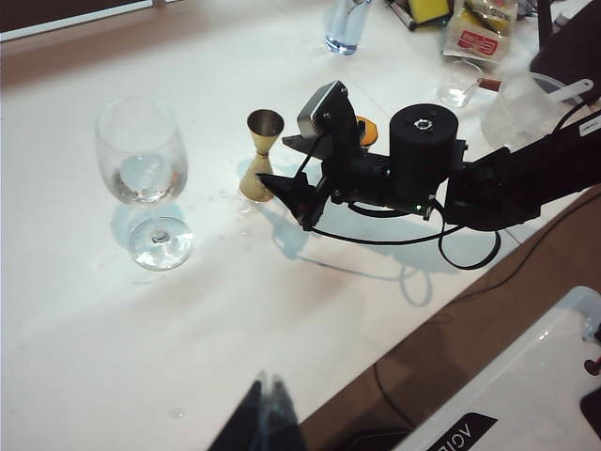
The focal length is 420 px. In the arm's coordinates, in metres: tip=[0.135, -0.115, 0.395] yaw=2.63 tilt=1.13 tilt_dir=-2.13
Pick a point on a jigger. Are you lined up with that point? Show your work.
Jigger: pixel (266, 124)
Going straight down, the gripper lands: below the picture
Offset right in the picture ≈ -0.020 m
Offset up in the picture ≈ 0.361 m
Picture right, in the arm's axes = (cos(yaw), sin(yaw)) = (cos(2.63), sin(2.63)) = (-0.872, 0.490)
Picture up, in the arm's axes = (-sin(yaw), cos(yaw)) = (-0.490, -0.872)
Move = offset right × picture right + offset up × picture up = -0.020 × (-0.872, 0.490) + 0.361 × (-0.490, -0.872) = (-0.159, -0.325) m
New position = tip + move = (0.135, -0.115) + (-0.159, -0.325) = (-0.024, -0.440) m
Length of the move = √((-0.159)² + (-0.325)²) = 0.362 m
Lined up (within 0.02 m)? 0.362 ≥ 0.02, so no
